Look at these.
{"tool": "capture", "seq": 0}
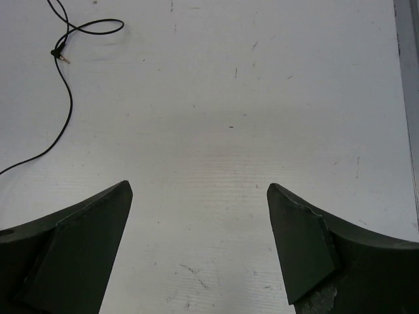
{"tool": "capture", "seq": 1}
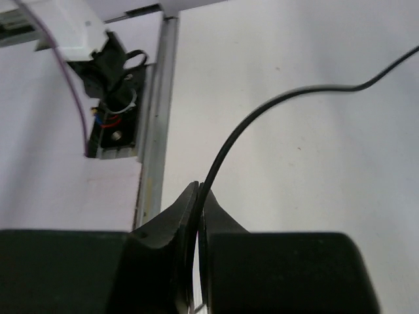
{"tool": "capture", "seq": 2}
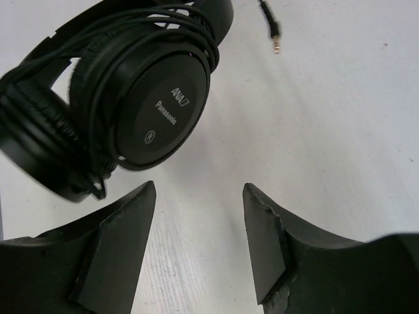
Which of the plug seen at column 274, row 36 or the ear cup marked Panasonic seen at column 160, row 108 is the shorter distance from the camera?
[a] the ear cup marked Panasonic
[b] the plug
a

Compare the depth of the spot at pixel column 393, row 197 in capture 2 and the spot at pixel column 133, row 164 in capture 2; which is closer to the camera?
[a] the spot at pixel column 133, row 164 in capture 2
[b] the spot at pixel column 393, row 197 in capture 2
a

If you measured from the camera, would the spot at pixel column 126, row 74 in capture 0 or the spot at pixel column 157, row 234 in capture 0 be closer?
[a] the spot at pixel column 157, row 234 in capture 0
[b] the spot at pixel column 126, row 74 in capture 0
a

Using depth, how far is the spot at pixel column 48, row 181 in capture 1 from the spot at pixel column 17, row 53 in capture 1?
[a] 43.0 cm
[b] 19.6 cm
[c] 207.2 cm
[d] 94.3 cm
a

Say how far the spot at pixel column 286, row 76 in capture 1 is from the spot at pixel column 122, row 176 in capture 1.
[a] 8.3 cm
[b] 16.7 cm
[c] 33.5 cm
c

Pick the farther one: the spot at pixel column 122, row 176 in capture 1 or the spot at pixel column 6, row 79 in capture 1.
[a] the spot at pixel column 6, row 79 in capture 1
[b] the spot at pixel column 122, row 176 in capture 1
a

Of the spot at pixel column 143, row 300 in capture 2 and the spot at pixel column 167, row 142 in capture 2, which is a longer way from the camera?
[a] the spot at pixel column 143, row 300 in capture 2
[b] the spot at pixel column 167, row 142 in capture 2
a

